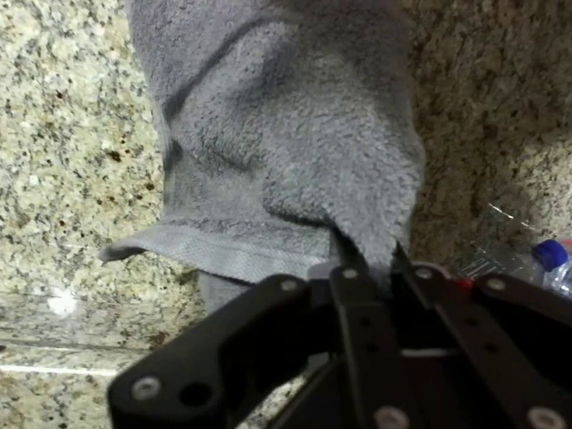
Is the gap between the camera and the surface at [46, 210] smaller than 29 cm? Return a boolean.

False

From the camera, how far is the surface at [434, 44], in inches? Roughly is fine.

The camera is 16 in from the surface at [434, 44].

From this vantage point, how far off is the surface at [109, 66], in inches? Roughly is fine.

It's roughly 15 in from the lens.

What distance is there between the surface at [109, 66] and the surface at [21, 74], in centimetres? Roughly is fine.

Somewhere around 7 cm.

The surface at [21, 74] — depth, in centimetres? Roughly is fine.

37 cm, roughly.

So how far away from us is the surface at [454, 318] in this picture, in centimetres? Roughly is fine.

About 10 cm from the camera.

